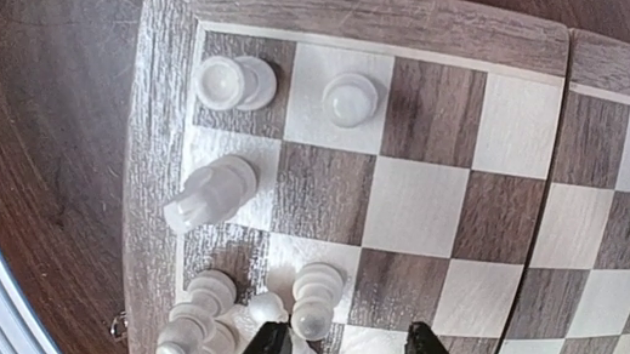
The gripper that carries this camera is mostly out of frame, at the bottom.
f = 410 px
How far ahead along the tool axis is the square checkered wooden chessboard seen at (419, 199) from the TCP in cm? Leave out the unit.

4.3

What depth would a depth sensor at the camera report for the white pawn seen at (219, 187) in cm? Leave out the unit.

10.1

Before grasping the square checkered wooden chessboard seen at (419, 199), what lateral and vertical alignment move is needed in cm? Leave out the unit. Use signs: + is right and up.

+2.4, +1.5

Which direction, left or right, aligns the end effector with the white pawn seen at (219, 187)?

left

